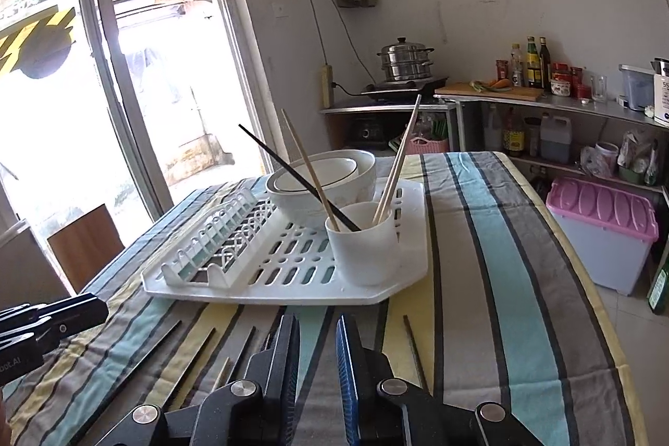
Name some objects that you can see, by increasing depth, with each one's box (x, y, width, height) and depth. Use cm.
white plastic cup: [325, 202, 75, 84], 29.6 cm
chopstick: [371, 94, 51, 133], 31.2 cm
white bowl: [266, 150, 110, 80], 39.4 cm
white dish rack: [142, 180, 286, 125], 44.8 cm
white bowl: [272, 157, 86, 36], 46.8 cm
wooden cutting board: [435, 83, 108, 19], 96.9 cm
dark glass bottle: [539, 37, 12, 56], 99.1 cm
dark glass bottle: [526, 36, 17, 53], 107.2 cm
clear plastic container: [540, 113, 32, 51], 107.5 cm
clear plastic container: [484, 104, 19, 48], 132.9 cm
pink basket: [406, 137, 44, 18], 135.6 cm

